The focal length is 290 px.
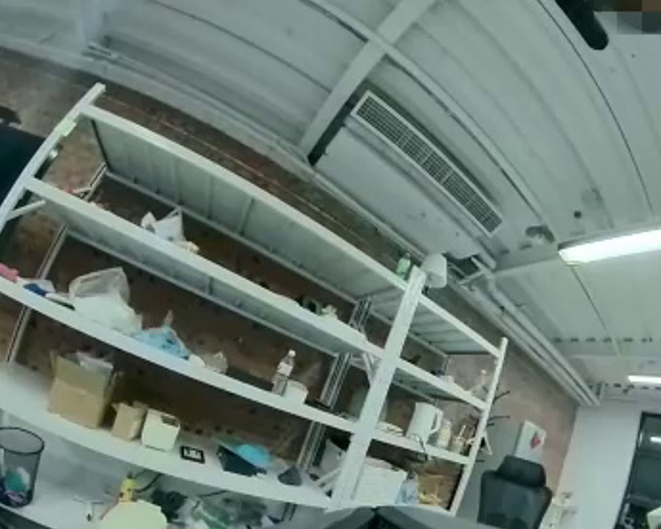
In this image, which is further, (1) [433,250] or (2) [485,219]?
(1) [433,250]

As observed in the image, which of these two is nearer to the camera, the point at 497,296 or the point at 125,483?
the point at 125,483

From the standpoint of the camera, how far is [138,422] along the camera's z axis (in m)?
1.011

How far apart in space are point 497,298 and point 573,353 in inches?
72.00

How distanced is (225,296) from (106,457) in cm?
116.0

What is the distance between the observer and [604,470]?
2.592m

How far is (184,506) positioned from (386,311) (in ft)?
5.996

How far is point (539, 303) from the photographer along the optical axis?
280.7cm

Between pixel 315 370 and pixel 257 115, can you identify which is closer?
pixel 315 370

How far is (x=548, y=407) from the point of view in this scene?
124.55 inches

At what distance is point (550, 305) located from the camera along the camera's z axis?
2730 mm

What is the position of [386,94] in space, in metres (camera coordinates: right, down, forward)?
(0.322, -1.095, 1.823)

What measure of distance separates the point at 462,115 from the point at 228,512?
2539 mm

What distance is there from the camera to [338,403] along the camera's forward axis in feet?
6.124

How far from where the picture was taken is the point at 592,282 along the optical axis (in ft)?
7.098

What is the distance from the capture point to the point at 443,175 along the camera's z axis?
1850mm

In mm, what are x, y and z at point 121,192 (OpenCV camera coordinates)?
(-1291, -516, 1706)

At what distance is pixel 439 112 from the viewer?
1.765m

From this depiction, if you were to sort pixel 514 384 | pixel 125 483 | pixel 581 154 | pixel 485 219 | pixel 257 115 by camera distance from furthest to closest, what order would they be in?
pixel 514 384
pixel 257 115
pixel 485 219
pixel 581 154
pixel 125 483

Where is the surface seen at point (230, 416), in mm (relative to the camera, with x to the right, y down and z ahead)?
(-650, 909, 1593)

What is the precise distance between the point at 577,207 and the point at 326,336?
78.13 inches

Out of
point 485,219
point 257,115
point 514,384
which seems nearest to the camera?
point 485,219

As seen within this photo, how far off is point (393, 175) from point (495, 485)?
7.105 ft
